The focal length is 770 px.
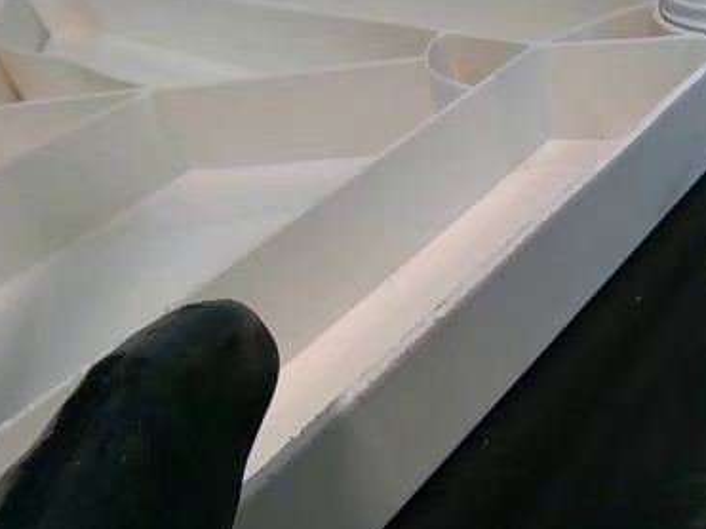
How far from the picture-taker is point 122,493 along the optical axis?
68 mm

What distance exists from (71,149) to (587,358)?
181 millimetres

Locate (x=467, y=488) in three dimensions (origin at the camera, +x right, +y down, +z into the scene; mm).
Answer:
(23, 45, 158)

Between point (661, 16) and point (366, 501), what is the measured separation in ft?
0.583

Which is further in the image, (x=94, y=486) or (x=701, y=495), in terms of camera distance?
(x=701, y=495)

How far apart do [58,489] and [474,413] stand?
109mm

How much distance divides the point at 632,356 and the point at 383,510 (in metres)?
0.070

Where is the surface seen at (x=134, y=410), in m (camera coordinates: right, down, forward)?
(-0.020, 0.013, 0.074)

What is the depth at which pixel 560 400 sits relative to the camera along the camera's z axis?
170 mm

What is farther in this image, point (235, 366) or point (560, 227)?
point (560, 227)

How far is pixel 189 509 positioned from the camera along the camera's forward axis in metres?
0.075

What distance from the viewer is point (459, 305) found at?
14.5 cm

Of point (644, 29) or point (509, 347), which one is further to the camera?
point (644, 29)

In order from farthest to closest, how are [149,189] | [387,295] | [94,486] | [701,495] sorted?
[149,189] > [387,295] > [701,495] > [94,486]

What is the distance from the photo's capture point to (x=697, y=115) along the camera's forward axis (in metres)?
0.201

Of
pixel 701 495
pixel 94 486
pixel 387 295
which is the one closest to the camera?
pixel 94 486

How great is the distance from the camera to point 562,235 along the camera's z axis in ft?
0.537

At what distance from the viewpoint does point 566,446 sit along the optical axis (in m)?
0.161

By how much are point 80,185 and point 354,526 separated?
17.2 cm

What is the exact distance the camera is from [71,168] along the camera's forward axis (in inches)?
10.41

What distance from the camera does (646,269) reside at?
19.9 centimetres

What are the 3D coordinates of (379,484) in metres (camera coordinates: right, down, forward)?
(0.005, 0.040, 0.145)

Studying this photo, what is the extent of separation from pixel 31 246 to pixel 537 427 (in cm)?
17.8
